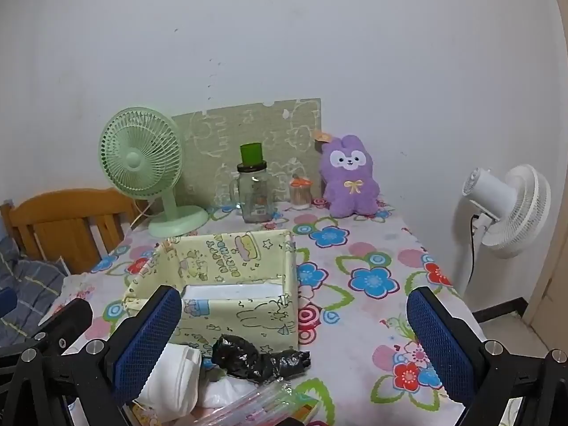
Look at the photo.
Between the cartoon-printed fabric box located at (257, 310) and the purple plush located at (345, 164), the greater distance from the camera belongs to the purple plush.
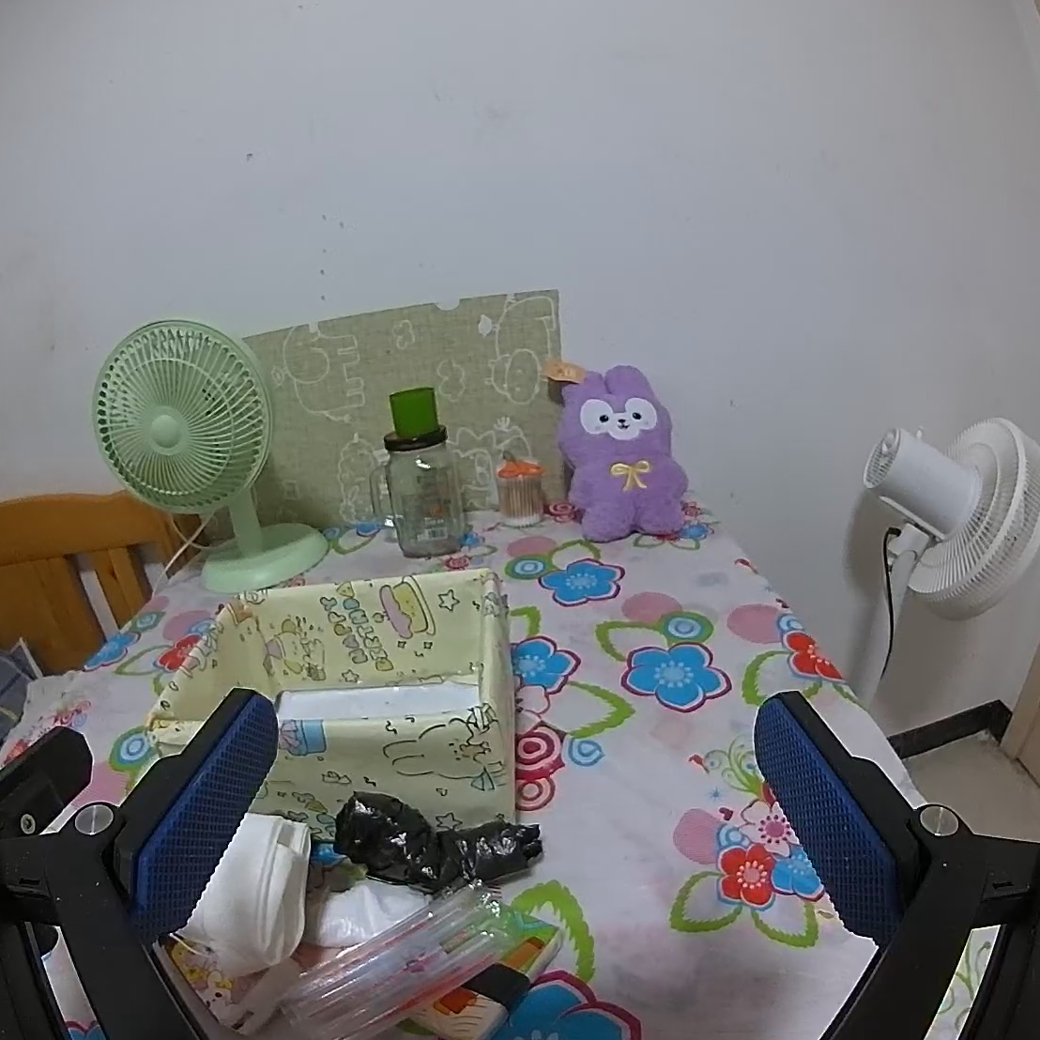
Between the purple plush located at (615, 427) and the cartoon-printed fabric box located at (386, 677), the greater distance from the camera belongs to the purple plush.
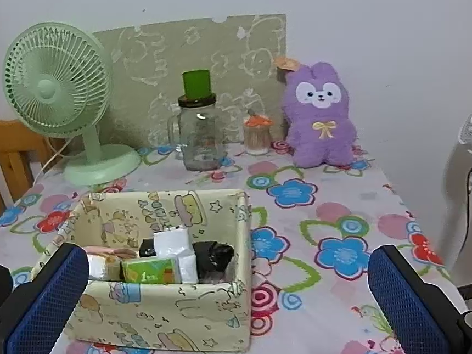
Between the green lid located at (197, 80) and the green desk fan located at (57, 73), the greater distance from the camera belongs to the green lid.
